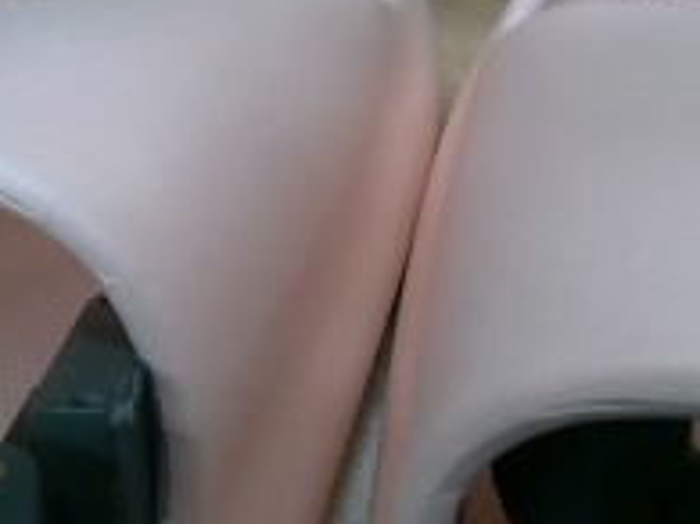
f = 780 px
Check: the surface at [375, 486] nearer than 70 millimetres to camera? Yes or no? No.
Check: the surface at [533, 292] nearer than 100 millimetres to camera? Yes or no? Yes.
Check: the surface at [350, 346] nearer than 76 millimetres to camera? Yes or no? No.
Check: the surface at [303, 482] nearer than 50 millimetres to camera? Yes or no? No.
